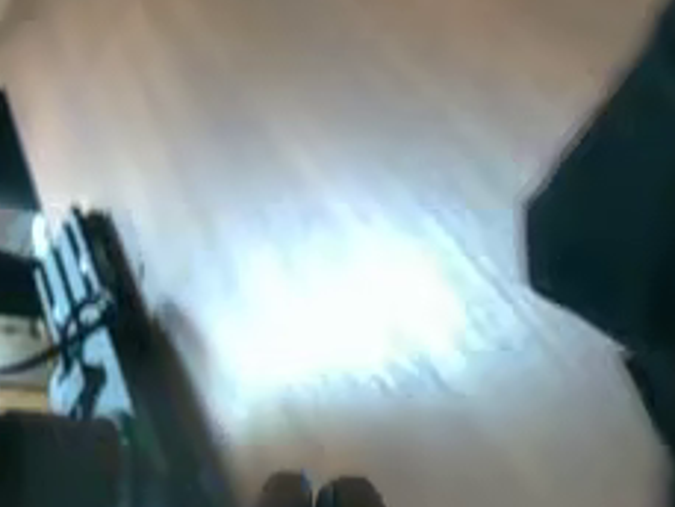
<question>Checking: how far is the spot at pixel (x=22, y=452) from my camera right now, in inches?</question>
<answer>approx. 17.1 in</answer>
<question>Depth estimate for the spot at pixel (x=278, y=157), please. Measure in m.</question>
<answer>approx. 0.472 m</answer>
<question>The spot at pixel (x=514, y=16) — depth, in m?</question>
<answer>approx. 0.365 m</answer>
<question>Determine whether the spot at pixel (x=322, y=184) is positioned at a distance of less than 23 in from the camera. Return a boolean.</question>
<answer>true</answer>
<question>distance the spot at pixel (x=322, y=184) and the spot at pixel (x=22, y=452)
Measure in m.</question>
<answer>approx. 0.181 m</answer>
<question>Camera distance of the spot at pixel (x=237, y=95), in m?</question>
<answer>approx. 0.512 m</answer>
